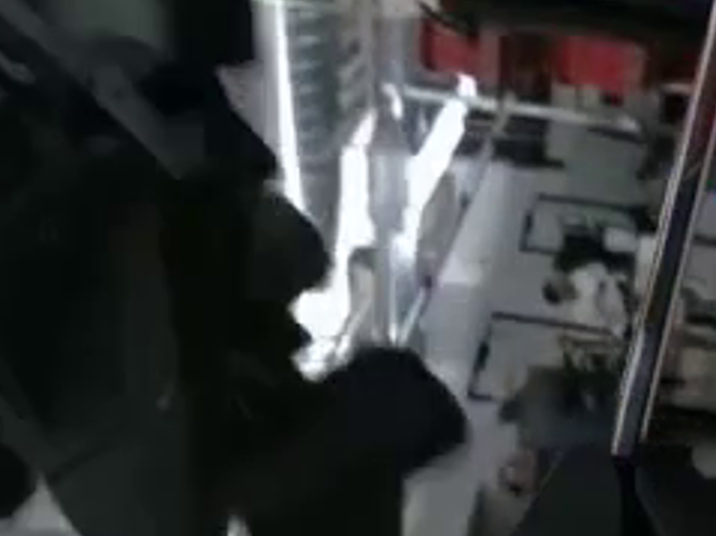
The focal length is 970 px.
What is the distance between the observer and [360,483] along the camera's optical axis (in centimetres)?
22.0

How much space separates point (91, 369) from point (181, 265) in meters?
0.02

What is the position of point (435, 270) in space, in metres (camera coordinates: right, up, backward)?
(0.419, -0.018, -5.087)

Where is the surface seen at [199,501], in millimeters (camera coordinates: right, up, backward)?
(-25, -38, -163)

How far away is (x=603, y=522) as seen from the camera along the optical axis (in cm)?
7.8

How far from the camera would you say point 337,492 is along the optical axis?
221 millimetres

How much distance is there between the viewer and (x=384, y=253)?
16.266 feet

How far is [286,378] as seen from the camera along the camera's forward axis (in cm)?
23.9

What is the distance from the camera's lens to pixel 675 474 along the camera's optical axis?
0.09 metres

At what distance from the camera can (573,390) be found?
443.7 cm

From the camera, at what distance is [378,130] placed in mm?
4799

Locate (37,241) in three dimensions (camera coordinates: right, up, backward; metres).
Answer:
(-0.052, 0.004, -0.176)

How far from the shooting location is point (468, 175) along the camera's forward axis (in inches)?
202.40

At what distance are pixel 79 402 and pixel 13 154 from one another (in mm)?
43
